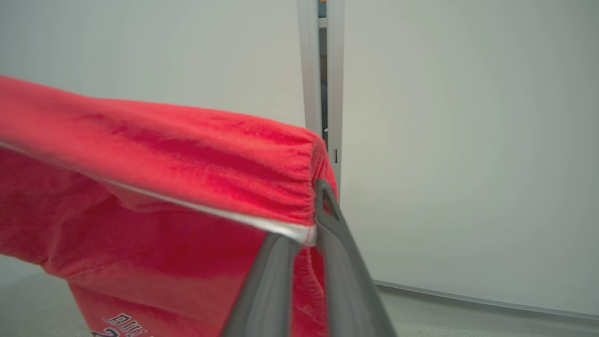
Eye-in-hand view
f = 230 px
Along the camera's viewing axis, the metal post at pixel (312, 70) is 464 millimetres out.
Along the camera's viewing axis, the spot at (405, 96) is 453 millimetres out.
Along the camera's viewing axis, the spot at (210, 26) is 457 millimetres out.
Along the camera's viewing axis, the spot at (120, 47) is 504 millimetres out.
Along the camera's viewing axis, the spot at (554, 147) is 440 millimetres out.
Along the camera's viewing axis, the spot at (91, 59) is 528 millimetres out.
